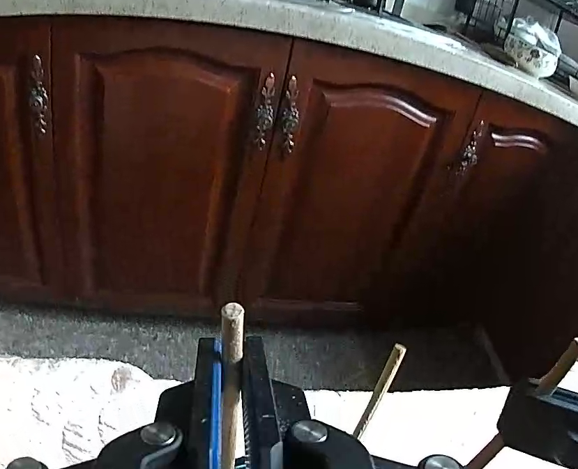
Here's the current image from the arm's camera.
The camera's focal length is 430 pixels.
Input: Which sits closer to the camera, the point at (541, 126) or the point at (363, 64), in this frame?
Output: the point at (363, 64)
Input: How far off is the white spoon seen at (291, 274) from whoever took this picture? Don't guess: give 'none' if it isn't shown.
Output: none
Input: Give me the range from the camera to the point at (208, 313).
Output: 100.7cm
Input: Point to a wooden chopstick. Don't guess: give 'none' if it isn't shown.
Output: (231, 341)
